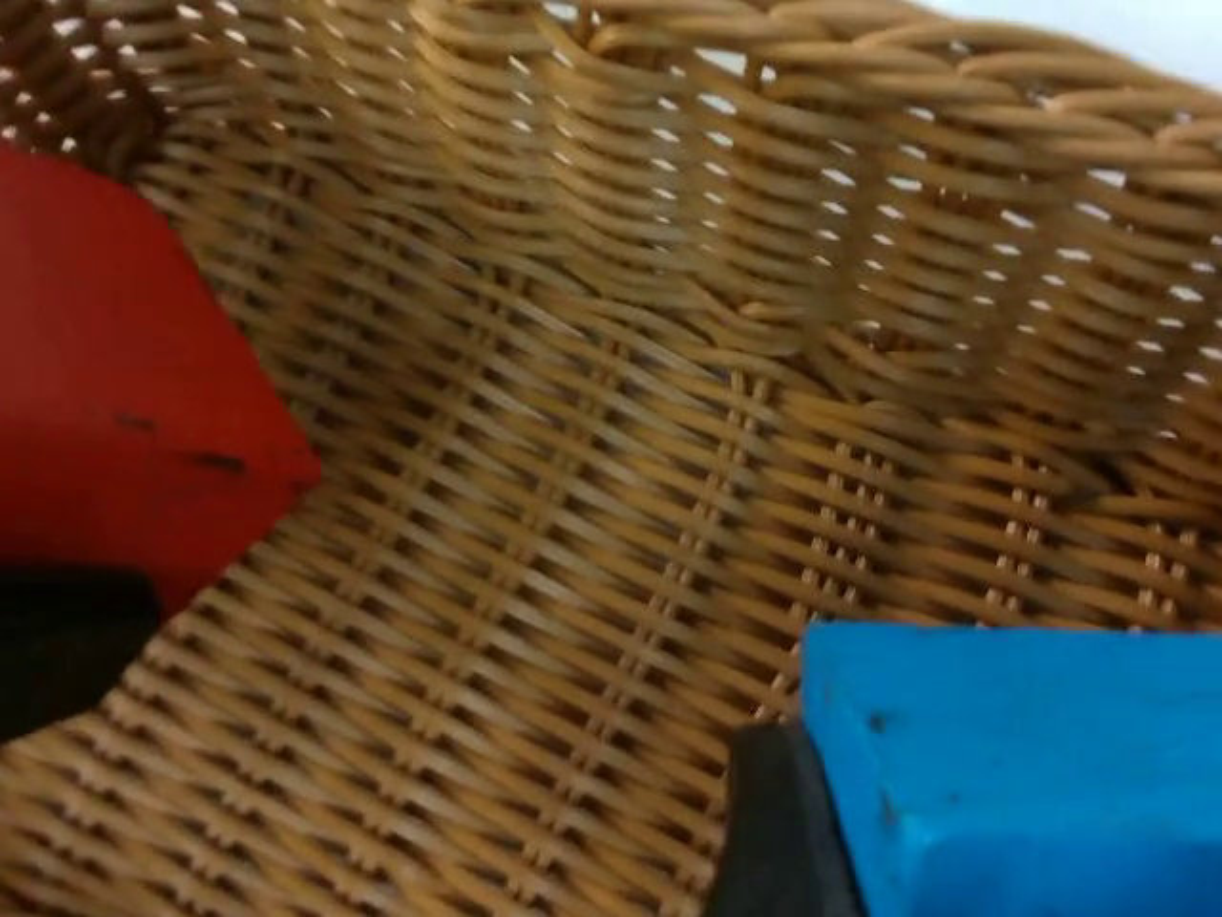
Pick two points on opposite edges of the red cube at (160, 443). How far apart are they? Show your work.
Physical span ~ 4.9 cm
Edges: (160, 218), (160, 618)
Span in pixels = 618 - 218 = 400 px
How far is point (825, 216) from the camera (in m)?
0.169
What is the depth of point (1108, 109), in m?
0.142
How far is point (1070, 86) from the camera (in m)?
0.144
